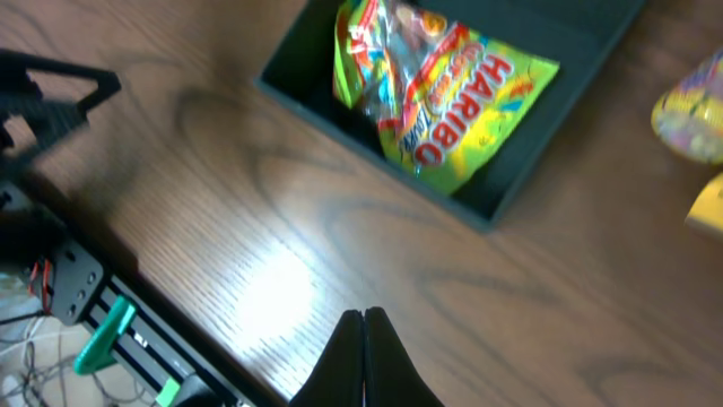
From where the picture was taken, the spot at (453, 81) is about 28.9 cm away.
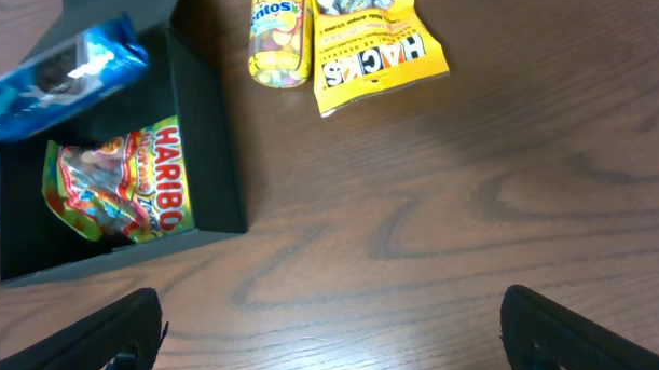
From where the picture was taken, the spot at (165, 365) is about 32.8 cm away.
